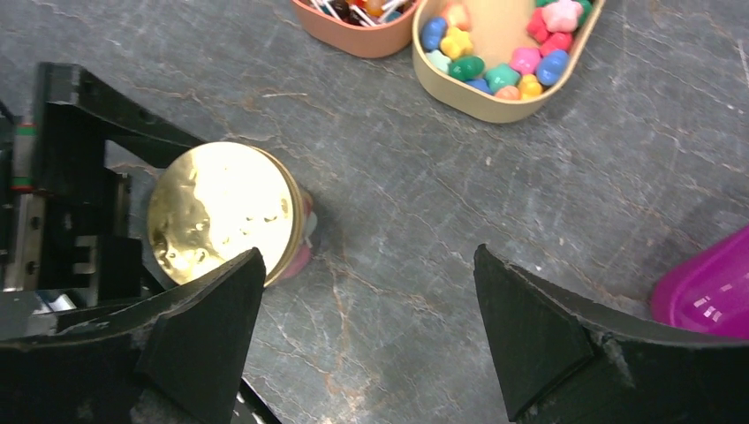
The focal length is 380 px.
<question>Say which of the gold lid seen at x=224, y=208 and the purple scoop seen at x=700, y=293 is closer to the gripper's fingertips. Answer in a sentence.</question>
<answer>The gold lid — that one's closer.</answer>
